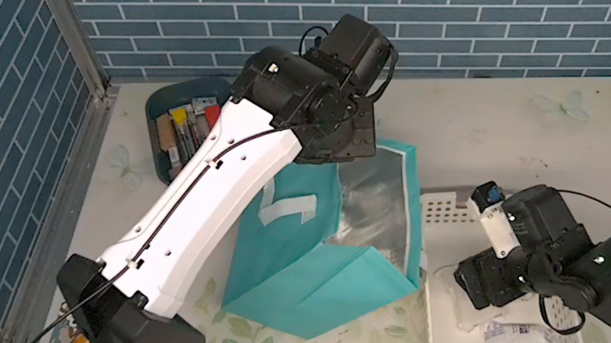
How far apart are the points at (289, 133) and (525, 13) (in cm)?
78.5
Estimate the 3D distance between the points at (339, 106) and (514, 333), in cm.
51.2
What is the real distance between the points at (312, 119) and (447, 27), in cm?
72.3
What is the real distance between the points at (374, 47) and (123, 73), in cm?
84.8
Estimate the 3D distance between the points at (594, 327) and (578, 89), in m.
0.51
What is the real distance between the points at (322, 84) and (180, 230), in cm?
16.5
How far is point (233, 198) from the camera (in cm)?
48.6
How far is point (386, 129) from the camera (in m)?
1.16
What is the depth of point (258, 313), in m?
0.83
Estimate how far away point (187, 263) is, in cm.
47.0
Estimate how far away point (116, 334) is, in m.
0.44
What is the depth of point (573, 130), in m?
1.18
